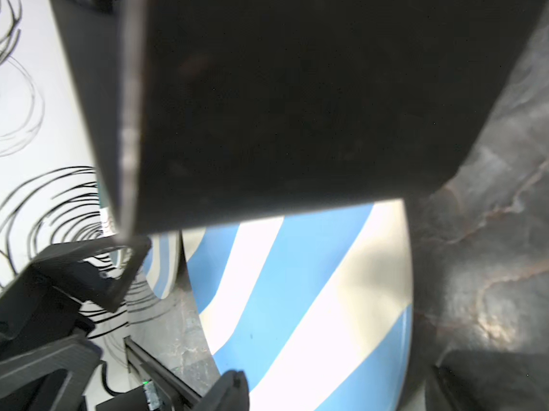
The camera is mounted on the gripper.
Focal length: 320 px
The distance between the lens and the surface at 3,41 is 71.4 cm.
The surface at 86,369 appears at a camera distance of 18.2 cm.
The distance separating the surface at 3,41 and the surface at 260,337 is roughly 81.0 cm.
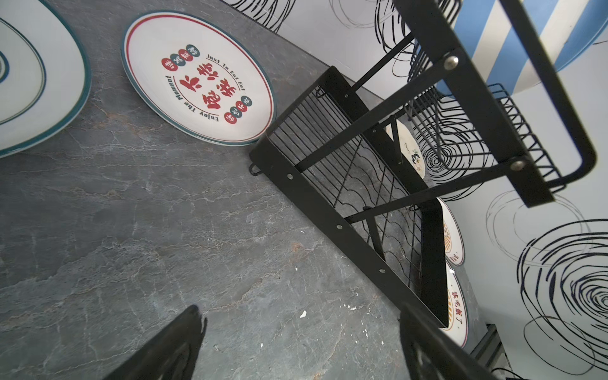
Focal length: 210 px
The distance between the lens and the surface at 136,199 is 21.6 cm.
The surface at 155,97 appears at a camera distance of 24.8 cm.
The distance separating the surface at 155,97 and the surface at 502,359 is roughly 96.1 cm.
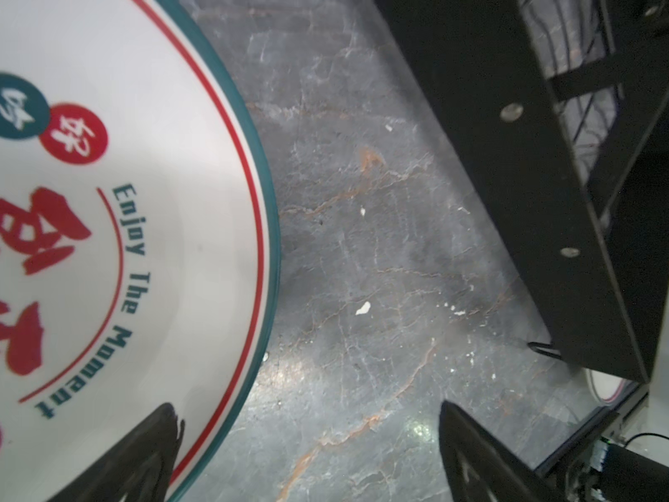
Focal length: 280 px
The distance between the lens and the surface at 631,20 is 30.0 cm.
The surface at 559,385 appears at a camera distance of 34.1 cm.
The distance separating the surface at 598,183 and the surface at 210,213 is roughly 18.8 cm.
